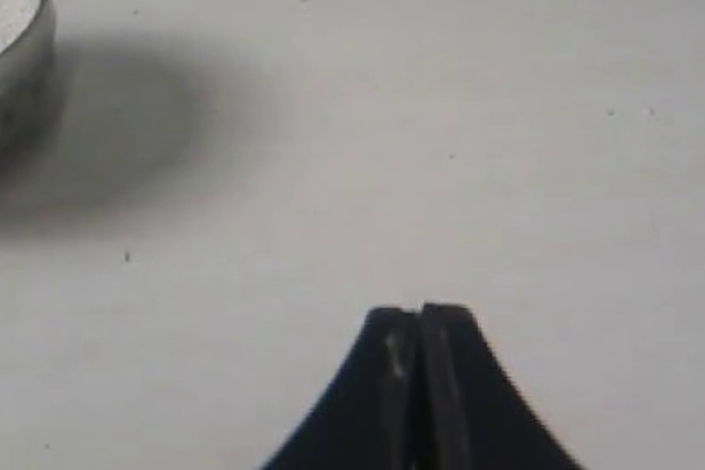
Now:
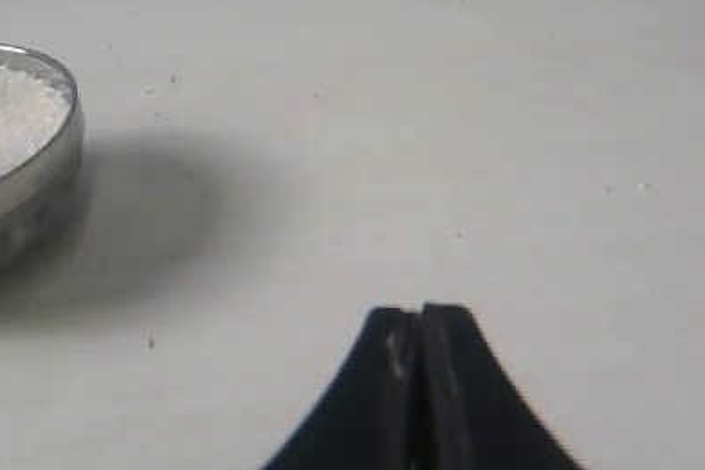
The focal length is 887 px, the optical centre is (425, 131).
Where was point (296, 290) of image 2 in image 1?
[279, 207]
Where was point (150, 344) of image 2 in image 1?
[126, 258]
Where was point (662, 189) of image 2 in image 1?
[664, 116]
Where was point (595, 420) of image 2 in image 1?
[584, 353]
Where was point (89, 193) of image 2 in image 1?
[62, 94]
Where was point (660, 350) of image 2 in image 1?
[653, 284]
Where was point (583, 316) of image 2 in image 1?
[575, 245]
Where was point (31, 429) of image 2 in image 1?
out of view
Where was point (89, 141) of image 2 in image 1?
[61, 38]
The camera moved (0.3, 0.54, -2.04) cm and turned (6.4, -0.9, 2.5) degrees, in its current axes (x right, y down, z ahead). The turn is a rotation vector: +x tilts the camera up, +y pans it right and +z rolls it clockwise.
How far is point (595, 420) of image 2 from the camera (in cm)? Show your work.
Same point in image 1: (584, 353)
Lens distortion: small
Without the rotation = (584, 353) rotated by (-6.4, 0.9, -2.5) degrees = (616, 455)
Disparity in y = 455 − 420 = 35 px
Pixels from centre = 455 − 131 = 324 px
Depth = (focal length × move down − pixels from centre × move ahead) ÷ disparity = (887 × 0.54 − 324 × (-2.04)) ÷ 35 = (478.98 − (-660.96)) ÷ 35 = 1139.94 ÷ 35 = 32.6 cm
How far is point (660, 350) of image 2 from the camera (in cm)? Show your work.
Same point in image 1: (653, 284)
Lens distortion: small
Without the rotation = (653, 284) rotated by (-6.4, 0.9, -2.5) degrees = (683, 378)
Disparity in y = 378 − 350 = 28 px
Pixels from centre = 378 − 131 = 247 px
Depth = (focal length × move down − pixels from centre × move ahead) ÷ disparity = (887 × 0.54 − 247 × (-2.04)) ÷ 28 = (478.98 − (-503.88)) ÷ 28 = 982.86 ÷ 28 = 35.1 cm
